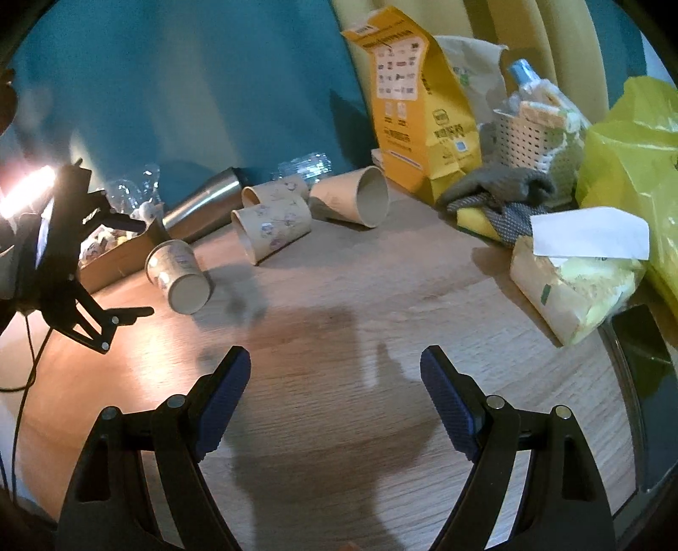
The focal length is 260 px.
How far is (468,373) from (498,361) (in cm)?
2.5

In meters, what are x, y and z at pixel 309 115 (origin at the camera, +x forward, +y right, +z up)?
(0.407, -0.046, 0.293)

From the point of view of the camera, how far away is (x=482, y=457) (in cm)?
4.9

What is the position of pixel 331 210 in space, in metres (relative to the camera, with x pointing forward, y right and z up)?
(0.314, -0.004, 0.082)

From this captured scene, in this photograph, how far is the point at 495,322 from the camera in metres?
0.175

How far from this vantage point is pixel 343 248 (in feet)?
0.969

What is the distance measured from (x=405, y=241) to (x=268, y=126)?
0.329 m

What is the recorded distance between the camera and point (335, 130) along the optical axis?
17.05 inches

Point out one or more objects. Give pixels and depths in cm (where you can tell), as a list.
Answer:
- teal curtain (203, 85): 32.0 cm
- round wooden table (339, 305): 23.2 cm
- lit desk lamp (25, 190)

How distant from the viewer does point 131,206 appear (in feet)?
1.270

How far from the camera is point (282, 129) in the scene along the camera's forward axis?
0.411 meters

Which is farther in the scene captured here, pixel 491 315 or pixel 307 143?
pixel 307 143

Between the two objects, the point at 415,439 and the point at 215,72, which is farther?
the point at 215,72

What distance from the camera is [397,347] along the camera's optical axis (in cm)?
18.7

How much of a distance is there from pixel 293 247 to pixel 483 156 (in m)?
0.289

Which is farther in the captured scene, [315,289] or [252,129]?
[252,129]

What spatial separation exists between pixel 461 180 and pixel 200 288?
0.321 meters

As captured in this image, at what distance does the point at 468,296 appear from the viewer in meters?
0.202
